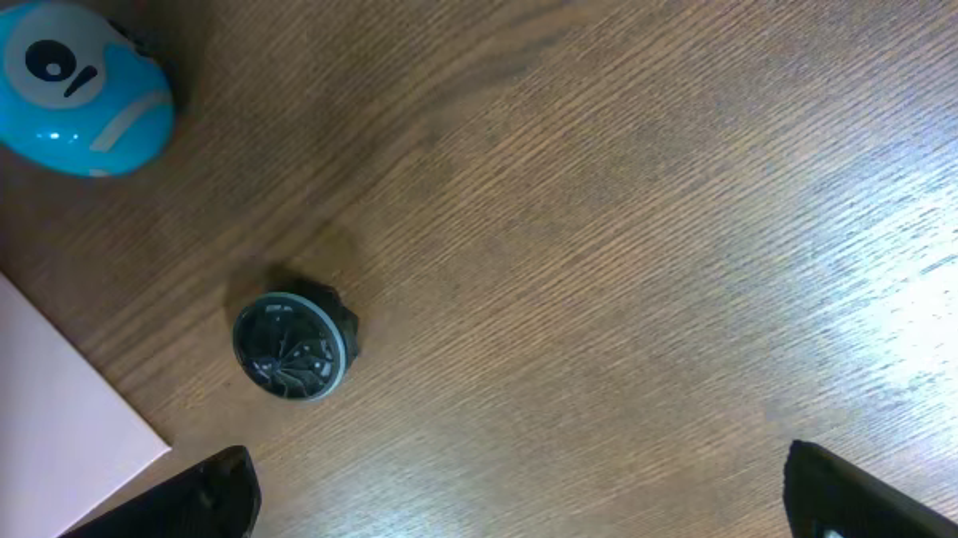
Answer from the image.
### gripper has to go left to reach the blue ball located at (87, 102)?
Yes.

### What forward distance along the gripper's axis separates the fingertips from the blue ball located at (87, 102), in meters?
About 0.113 m, forward only.

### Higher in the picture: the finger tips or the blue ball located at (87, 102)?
In the picture, the blue ball located at (87, 102) appears higher than the finger tips.

